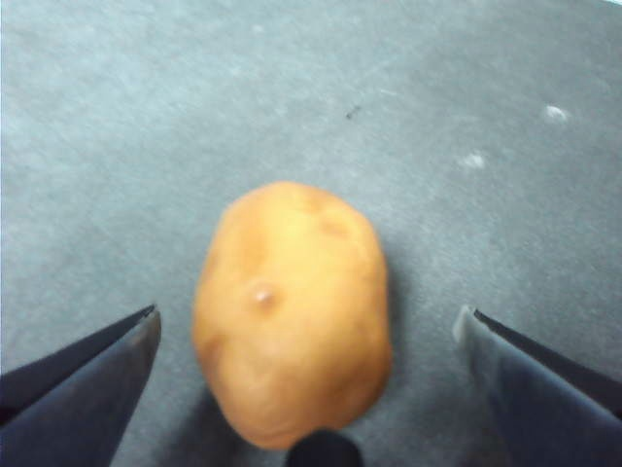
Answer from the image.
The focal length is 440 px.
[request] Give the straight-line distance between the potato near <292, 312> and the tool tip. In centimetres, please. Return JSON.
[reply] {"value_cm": 1.8}
